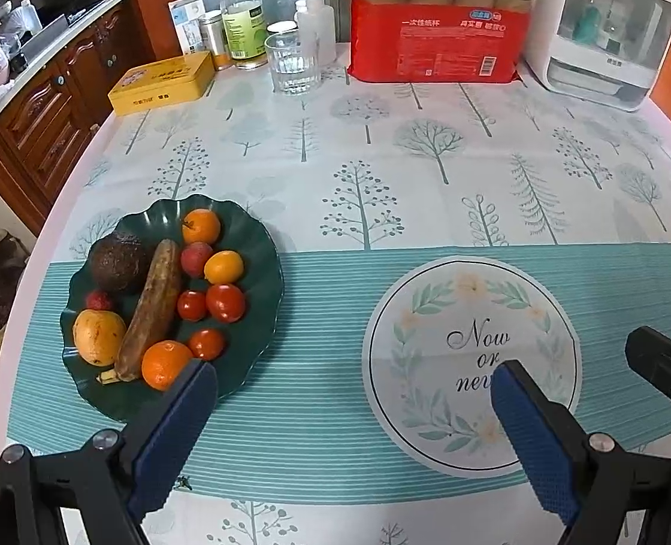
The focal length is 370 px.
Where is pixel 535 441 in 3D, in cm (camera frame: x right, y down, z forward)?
(5.1, 4.5, 7.9)

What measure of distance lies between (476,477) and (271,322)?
0.21 metres

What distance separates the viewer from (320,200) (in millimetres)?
394

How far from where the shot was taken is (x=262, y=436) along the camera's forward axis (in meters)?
0.27

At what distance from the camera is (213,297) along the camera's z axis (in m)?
0.30

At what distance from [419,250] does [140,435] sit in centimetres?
31.3

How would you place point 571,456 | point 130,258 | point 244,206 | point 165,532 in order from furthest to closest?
1. point 244,206
2. point 130,258
3. point 165,532
4. point 571,456

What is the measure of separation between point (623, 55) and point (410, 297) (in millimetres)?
572

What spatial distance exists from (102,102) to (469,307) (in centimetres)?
186.3

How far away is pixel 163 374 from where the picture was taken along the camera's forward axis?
258 mm

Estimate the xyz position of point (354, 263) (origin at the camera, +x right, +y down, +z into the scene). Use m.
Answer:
(0.018, -0.009, 0.350)

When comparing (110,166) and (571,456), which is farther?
(110,166)

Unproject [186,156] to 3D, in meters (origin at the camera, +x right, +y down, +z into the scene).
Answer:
(-0.203, -0.157, 0.455)

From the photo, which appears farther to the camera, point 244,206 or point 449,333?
point 244,206

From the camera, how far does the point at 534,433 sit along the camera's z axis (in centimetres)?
8.0

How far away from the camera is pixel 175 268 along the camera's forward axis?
32.4 centimetres

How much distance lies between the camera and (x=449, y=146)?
1.419 ft

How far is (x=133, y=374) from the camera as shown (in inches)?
10.78

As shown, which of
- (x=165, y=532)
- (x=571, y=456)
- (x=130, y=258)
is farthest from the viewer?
(x=130, y=258)

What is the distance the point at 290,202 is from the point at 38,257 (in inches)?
14.31

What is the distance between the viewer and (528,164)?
415 millimetres

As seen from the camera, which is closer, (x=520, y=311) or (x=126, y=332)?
(x=126, y=332)

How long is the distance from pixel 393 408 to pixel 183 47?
70.6cm
